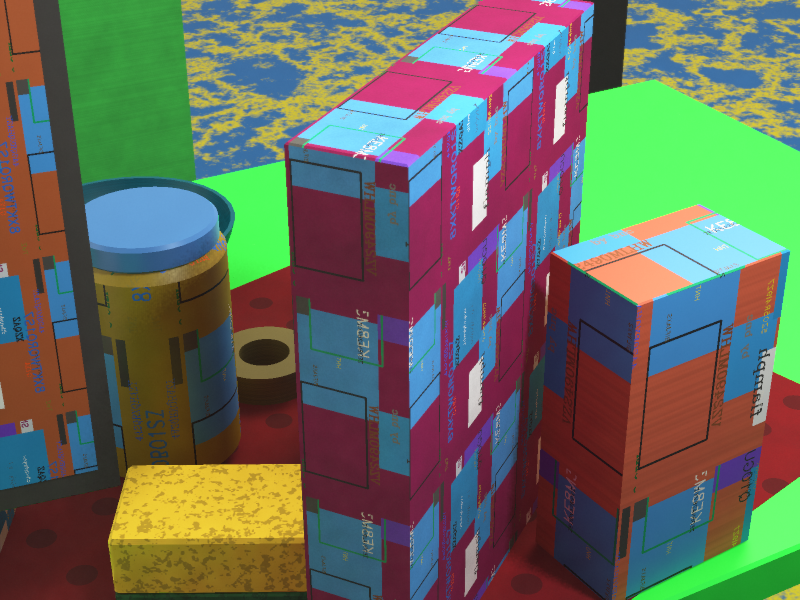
What distance separates the box at (655, 396) from the camera?
a) 6.7 cm
b) 65.0 cm
c) 30.5 cm
d) 14.3 cm
b) 65.0 cm
For the spot at (376, 247) and the jar at (165, 326), which is farther from the camera?
a) the spot at (376, 247)
b) the jar at (165, 326)
b) the jar at (165, 326)
distance from camera to the spot at (399, 211)?
a) 88.5 cm
b) 51.9 cm
b) 51.9 cm
Camera-to-sponge at (209, 533) range?
a) 41.9 cm
b) 69.1 cm
c) 114.0 cm
b) 69.1 cm
Quick check: how far is the sponge at (209, 533) from the spot at (677, 370)?
a) 24.1 cm
b) 14.9 cm
c) 62.3 cm
d) 38.7 cm
a) 24.1 cm
Is the spot at (110, 93) more remote from the camera than the spot at (484, 577)?
a) No
b) Yes
b) Yes
